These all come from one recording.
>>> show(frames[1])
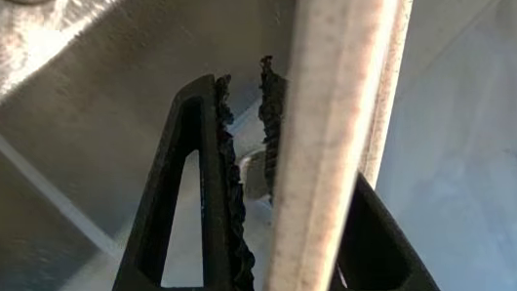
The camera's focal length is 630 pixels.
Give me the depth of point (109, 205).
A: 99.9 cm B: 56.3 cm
B
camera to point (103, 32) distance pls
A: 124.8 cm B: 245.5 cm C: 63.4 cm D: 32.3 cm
C
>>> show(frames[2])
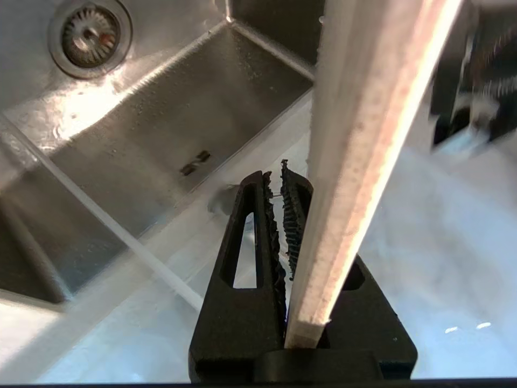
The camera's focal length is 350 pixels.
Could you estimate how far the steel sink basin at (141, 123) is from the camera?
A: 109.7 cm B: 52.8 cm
B
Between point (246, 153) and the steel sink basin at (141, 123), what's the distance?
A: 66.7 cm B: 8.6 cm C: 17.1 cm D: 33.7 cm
C
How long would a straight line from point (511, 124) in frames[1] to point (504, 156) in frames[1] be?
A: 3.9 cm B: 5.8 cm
A
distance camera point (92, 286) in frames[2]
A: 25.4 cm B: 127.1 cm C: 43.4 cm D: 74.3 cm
C
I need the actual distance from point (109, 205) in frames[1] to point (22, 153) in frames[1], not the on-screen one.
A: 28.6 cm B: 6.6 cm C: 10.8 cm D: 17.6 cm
C
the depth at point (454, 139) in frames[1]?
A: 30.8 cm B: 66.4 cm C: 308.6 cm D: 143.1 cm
B
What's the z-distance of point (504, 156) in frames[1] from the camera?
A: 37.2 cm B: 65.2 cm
B
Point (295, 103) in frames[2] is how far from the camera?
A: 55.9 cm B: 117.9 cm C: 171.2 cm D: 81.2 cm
A
